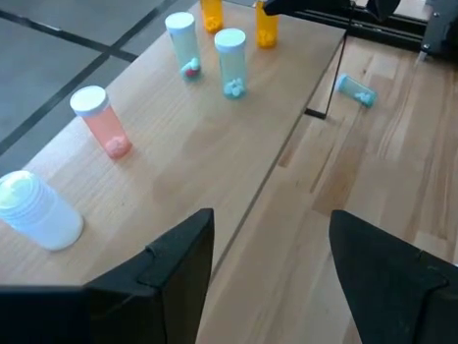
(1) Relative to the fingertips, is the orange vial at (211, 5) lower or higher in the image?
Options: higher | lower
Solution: higher
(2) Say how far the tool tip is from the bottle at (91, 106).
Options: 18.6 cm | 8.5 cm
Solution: 18.6 cm
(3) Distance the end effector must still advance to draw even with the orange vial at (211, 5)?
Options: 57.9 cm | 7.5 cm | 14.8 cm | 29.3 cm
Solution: 29.3 cm
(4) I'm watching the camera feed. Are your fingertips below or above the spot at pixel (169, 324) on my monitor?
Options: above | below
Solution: above
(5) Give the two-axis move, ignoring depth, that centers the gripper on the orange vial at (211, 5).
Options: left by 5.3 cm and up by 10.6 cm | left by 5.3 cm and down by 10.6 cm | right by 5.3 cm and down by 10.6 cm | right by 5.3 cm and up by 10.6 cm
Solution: left by 5.3 cm and up by 10.6 cm
